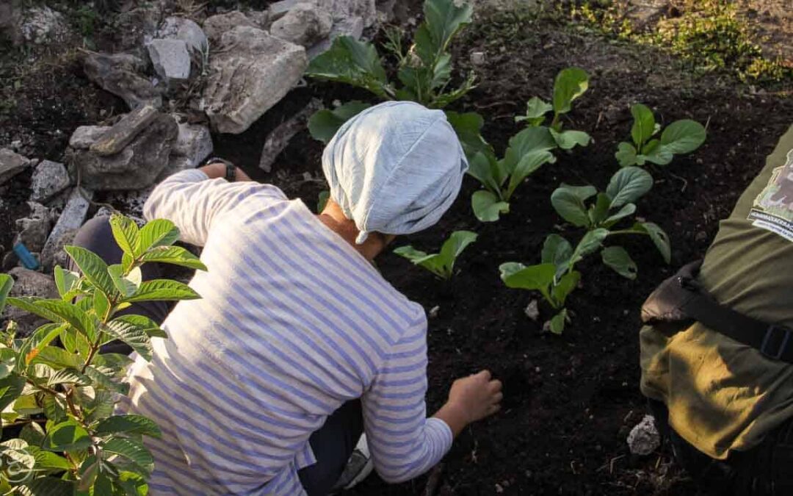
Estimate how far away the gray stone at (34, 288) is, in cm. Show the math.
Edge pixels: (26, 268), (26, 334)
Real size ≈ 21.5 cm
Size in the image = 334 - 268 = 66 px
Focal length ≈ 850 px
Depth = focal length * real size / size in the image = 850 * 21.5 / 66 = 276.9 cm
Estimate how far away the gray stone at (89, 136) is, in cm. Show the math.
Edge pixels: (69, 146), (110, 127)
Real size ≈ 16.8 cm
Size in the image = sqrt((110 - 69)^2 + (146 - 127)^2) = 45 px
Depth = focal length * real size / size in the image = 850 * 16.8 / 45 = 317.3 cm
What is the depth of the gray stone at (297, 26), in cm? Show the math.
Edge pixels: (281, 15), (329, 35)
Real size ≈ 21.9 cm
Size in the image = sqrt((329 - 281)^2 + (35 - 15)^2) = 52 px
Depth = focal length * real size / size in the image = 850 * 21.9 / 52 = 358.0 cm
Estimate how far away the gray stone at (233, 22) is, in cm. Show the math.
Edge pixels: (203, 32), (250, 17)
Real size ≈ 21.0 cm
Size in the image = sqrt((250 - 203)^2 + (32 - 17)^2) = 49 px
Depth = focal length * real size / size in the image = 850 * 21.0 / 49 = 364.3 cm
